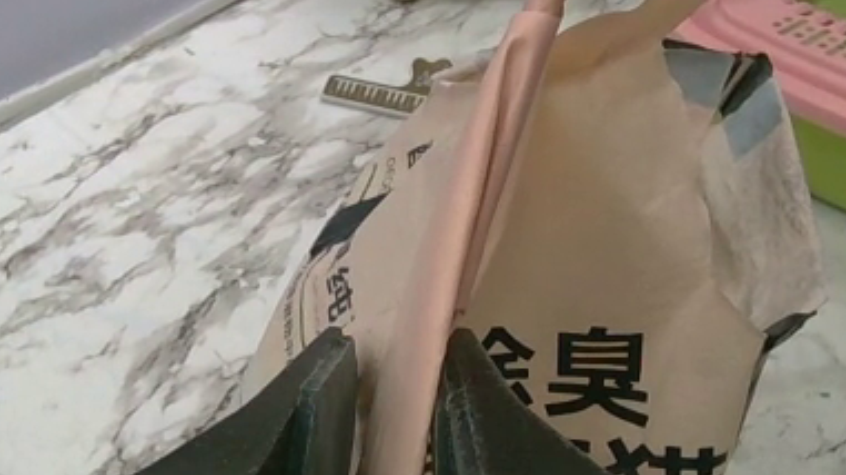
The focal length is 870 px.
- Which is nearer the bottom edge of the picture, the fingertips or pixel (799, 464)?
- Pixel (799, 464) is nearer the bottom of the picture than the fingertips.
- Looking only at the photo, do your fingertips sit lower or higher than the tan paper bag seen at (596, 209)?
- In the photo, the fingertips appear lower than the tan paper bag seen at (596, 209).
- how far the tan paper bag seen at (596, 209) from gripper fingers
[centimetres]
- Measured from the fingertips, the tan paper bag seen at (596, 209) is 6 centimetres away.
